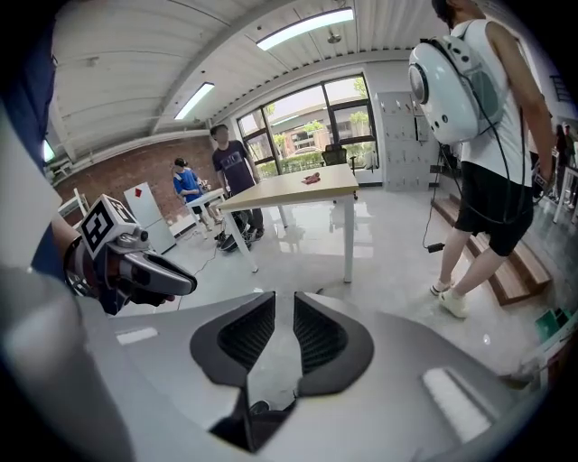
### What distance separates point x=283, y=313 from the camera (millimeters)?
873 mm

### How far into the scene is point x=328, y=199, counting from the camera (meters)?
0.68 m

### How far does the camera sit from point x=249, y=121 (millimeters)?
3240 mm

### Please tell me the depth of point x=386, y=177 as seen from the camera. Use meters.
2.14 m

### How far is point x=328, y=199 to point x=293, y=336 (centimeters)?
84 cm

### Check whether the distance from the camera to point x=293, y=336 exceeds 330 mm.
yes

